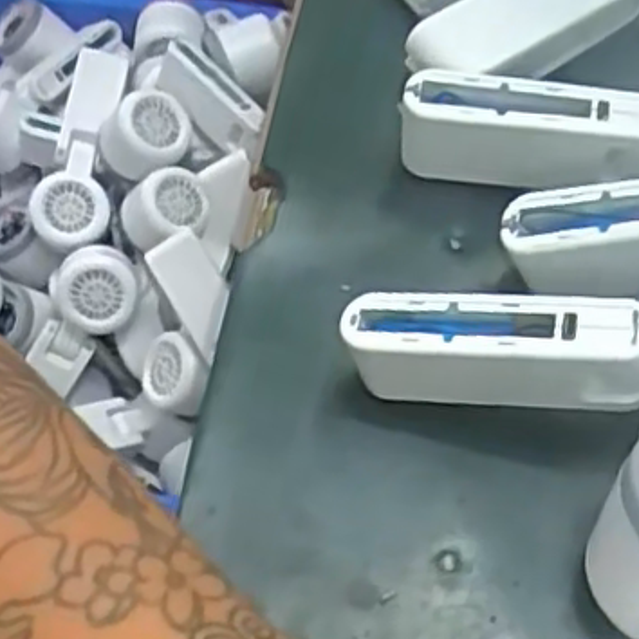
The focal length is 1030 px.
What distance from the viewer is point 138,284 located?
76.4 cm

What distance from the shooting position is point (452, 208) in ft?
1.366

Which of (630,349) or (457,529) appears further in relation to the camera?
(457,529)

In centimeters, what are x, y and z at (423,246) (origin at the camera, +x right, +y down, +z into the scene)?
(4.1, -2.9, 40.8)

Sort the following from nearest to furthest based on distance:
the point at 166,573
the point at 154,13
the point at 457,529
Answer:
the point at 166,573 < the point at 457,529 < the point at 154,13

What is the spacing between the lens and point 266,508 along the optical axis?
0.350 metres

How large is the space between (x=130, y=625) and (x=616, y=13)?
12.80 inches

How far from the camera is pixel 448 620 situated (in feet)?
1.086

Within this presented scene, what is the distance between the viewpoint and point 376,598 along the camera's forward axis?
13.12 inches

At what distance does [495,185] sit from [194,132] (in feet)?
1.358

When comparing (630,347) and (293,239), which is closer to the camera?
(630,347)

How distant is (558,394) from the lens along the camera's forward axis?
339 mm

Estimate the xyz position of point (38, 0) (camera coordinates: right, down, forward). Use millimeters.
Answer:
(-250, -284, 944)

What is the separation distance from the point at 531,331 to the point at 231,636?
137 millimetres

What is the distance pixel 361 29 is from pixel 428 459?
0.674 ft

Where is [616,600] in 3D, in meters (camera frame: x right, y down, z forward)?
(0.096, 0.090, 0.323)

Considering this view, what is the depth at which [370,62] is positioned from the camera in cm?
44.5

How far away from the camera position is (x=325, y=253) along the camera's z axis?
1.307 feet

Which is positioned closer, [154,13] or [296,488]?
[296,488]

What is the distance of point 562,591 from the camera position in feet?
1.094

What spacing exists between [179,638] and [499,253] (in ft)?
0.674

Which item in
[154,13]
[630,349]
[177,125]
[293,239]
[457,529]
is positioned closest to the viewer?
[630,349]
